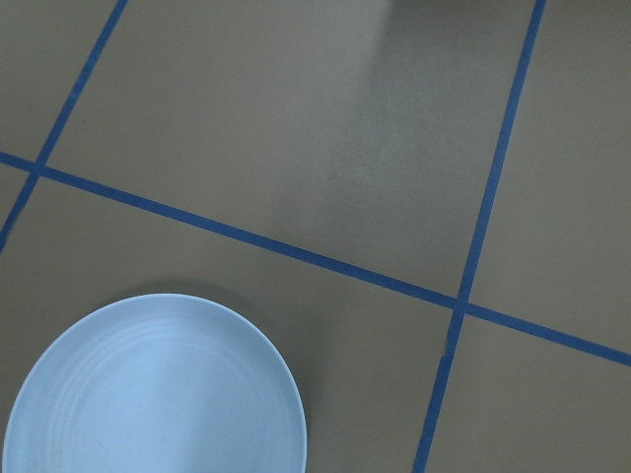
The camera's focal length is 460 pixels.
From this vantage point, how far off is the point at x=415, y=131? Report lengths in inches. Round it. Around 17 in
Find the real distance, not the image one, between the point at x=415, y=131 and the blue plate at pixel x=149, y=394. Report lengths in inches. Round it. Around 13 in
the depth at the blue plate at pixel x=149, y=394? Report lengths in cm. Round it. Around 37 cm
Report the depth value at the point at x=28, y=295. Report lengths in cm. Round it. Around 39 cm
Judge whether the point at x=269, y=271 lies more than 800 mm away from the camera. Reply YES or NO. NO
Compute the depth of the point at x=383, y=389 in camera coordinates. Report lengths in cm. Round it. Around 38 cm
